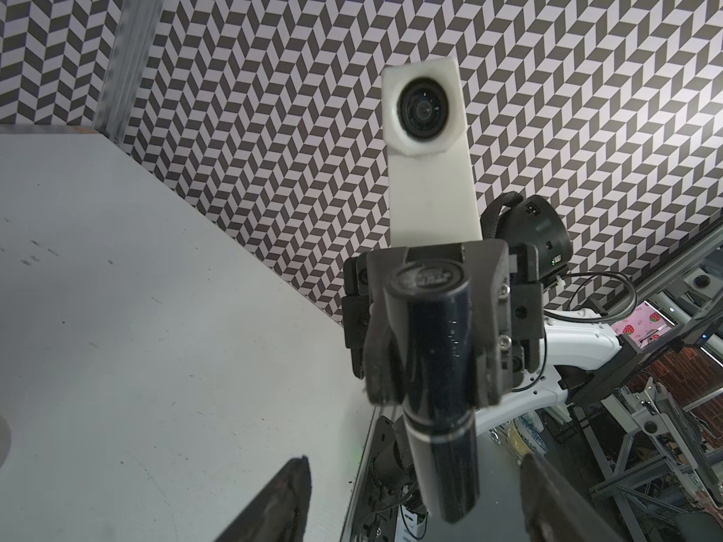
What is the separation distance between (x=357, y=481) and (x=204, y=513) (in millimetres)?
218

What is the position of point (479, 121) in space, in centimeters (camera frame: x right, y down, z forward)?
(21.5, -24.9, 53.6)

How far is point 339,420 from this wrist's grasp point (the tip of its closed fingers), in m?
0.49

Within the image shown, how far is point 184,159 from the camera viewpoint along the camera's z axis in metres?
0.70

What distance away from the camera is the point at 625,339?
335 mm

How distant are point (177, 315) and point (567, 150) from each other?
27.43 inches

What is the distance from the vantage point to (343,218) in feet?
2.18

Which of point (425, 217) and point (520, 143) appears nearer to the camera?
point (425, 217)

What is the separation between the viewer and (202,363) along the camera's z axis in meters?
0.47

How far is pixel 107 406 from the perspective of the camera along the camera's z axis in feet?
1.22

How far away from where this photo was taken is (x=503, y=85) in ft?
1.67

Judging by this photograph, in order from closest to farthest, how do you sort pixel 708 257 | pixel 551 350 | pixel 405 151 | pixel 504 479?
pixel 405 151 < pixel 551 350 < pixel 708 257 < pixel 504 479

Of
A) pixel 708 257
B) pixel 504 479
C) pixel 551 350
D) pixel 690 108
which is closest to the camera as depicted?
pixel 551 350

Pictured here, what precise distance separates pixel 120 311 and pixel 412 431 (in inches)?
19.62

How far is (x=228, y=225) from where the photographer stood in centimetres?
73.2

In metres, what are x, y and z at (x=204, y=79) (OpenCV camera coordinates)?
(-0.285, -0.332, 0.635)

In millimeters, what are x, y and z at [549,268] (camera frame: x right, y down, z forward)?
(149, -2, 224)

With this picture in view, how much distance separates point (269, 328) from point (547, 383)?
0.47m

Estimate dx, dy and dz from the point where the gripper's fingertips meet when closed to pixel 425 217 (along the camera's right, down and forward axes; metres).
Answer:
(0.018, -0.079, 0.048)

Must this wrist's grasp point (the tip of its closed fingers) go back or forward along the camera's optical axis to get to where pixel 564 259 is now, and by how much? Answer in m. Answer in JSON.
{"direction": "forward", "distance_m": 0.132}

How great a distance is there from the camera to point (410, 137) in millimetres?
137

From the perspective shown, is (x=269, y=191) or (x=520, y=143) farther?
(x=269, y=191)

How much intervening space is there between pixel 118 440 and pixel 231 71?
577 millimetres

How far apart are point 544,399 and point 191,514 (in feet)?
1.47

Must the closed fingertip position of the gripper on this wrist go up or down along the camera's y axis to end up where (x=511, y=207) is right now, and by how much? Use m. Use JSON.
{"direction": "up", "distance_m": 0.102}

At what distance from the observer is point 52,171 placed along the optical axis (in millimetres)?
545
